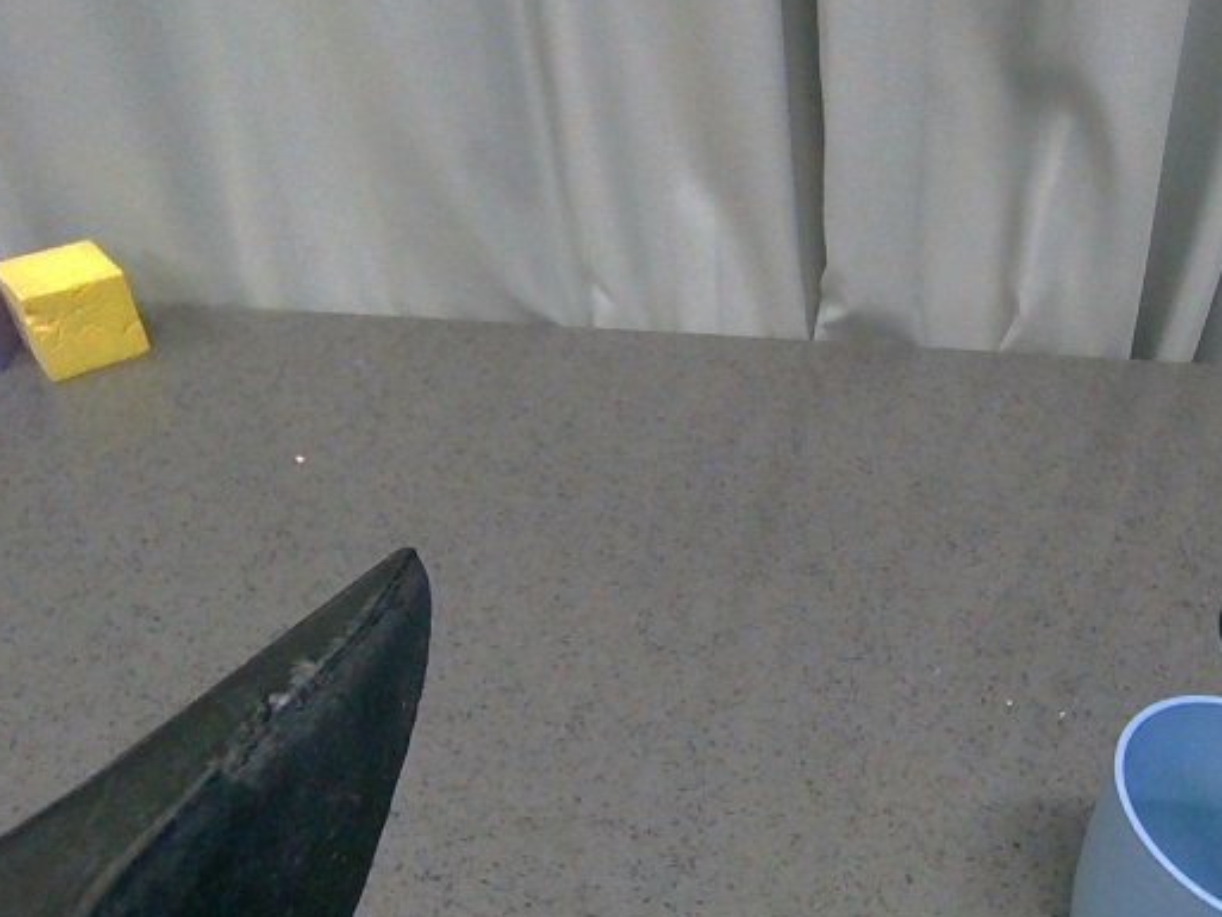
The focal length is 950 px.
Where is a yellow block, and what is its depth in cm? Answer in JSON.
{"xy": [67, 303], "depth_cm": 58.4}
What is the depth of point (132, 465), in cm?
53.3
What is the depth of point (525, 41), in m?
0.574
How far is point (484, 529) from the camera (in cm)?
50.6
